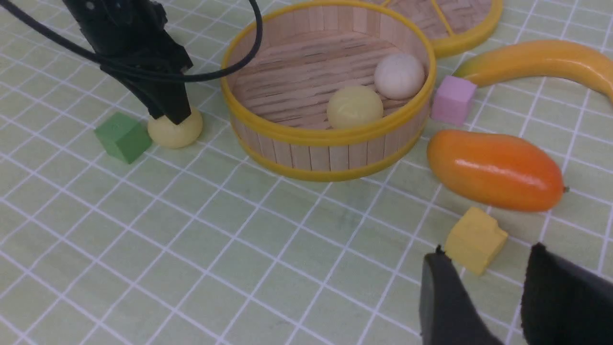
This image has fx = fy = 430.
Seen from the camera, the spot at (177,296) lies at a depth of 37 cm.
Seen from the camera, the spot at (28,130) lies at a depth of 51 cm.
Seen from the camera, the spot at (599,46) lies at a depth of 53 cm.
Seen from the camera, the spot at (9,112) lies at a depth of 53 cm.
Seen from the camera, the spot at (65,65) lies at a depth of 58 cm.
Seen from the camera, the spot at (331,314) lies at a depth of 35 cm.
